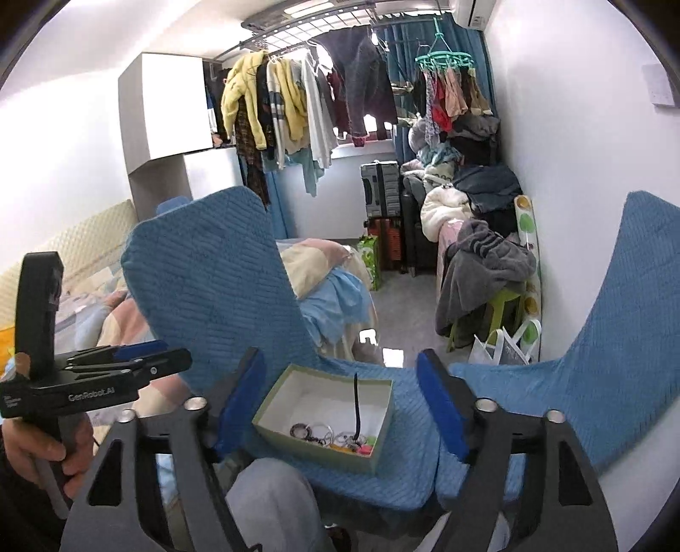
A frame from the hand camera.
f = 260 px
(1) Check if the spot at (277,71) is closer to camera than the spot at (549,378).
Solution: no
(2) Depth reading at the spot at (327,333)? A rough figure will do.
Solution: 803 mm.
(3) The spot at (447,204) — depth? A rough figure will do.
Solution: It's 1284 mm away.
